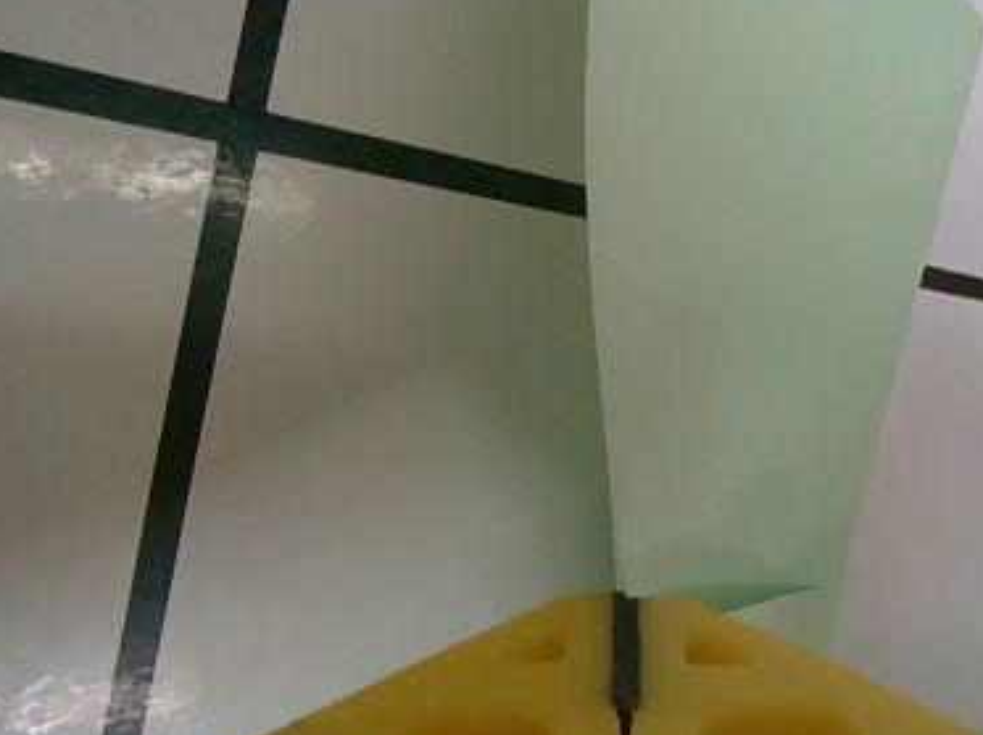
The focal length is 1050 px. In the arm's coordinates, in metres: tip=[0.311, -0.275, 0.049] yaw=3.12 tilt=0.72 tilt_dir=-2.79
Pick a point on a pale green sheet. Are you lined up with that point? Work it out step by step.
Pale green sheet: at (762, 159)
Where the gripper would land if lowered vertically: (413, 499)
Error right in the image ≈ 0.056 m
Error up in the image ≈ 0.037 m
Image right, in the arm's axes = (cos(yaw), sin(yaw)) = (cos(3.12), sin(3.12)) = (-1.000, 0.022)
Image up, in the arm's axes = (-sin(yaw), cos(yaw)) = (-0.022, -1.000)
Move = error right × image right + error up × image up = 0.056 × (-1.000, 0.022) + 0.037 × (-0.022, -1.000) = (-0.057, -0.036) m
Goal = tip + move = (0.311, -0.275) + (-0.057, -0.036) = (0.254, -0.311) m
Length of the move = √((-0.057)² + (-0.036)²) = 0.067 m
Lined up (within 0.02 m)? 0.067 ≥ 0.02, so no
